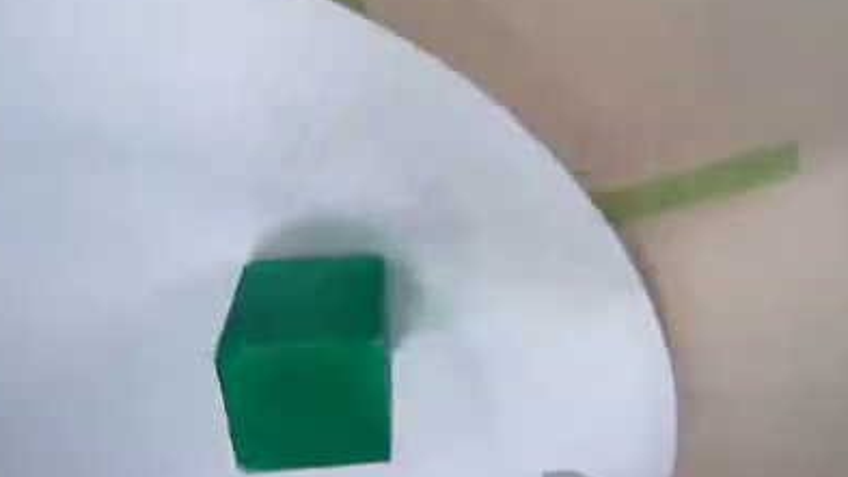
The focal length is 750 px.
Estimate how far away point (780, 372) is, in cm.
12.2
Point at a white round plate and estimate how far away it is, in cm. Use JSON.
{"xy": [22, 137], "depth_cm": 9.1}
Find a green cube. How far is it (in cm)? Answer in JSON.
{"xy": [305, 342], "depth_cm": 8.7}
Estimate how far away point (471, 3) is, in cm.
9.3
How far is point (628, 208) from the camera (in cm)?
10.7
